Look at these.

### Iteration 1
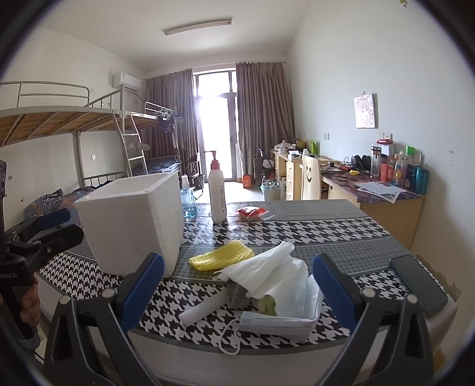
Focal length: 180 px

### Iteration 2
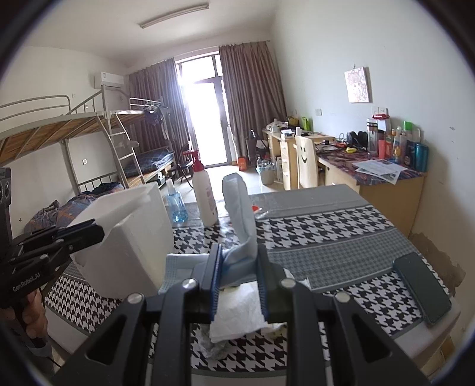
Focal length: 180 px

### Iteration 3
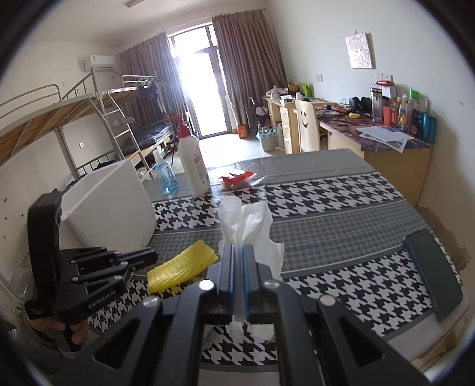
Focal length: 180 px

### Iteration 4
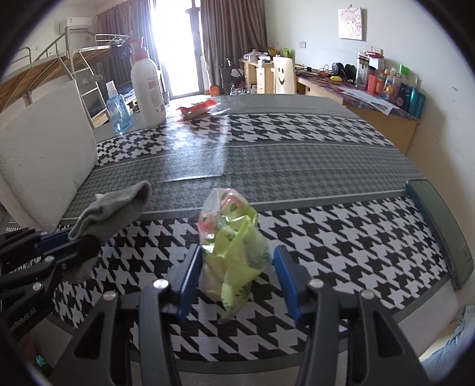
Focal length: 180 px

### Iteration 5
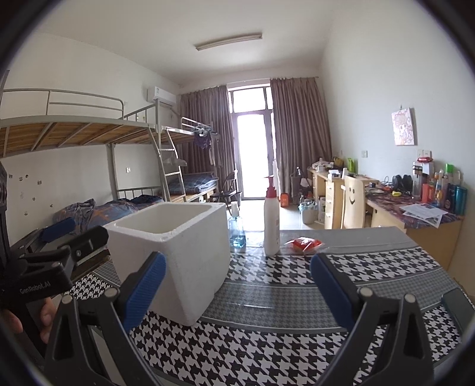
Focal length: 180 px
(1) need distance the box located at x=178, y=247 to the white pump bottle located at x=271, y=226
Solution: 26.1cm.
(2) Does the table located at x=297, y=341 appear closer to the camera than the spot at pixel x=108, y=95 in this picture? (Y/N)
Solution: Y.
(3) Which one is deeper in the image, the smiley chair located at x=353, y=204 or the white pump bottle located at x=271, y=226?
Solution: The smiley chair.
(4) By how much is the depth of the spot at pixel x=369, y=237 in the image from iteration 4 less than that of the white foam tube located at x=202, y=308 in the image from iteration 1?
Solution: 9.3cm.
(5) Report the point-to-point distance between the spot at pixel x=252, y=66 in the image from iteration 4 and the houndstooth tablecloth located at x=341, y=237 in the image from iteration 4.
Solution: 258.4cm.
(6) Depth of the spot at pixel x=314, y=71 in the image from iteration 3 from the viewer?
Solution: 170.7cm.
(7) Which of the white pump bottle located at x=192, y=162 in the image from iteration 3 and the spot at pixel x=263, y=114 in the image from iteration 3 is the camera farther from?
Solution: The spot at pixel x=263, y=114 in the image from iteration 3.
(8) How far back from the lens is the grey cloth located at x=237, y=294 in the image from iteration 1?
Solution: 22.8cm.
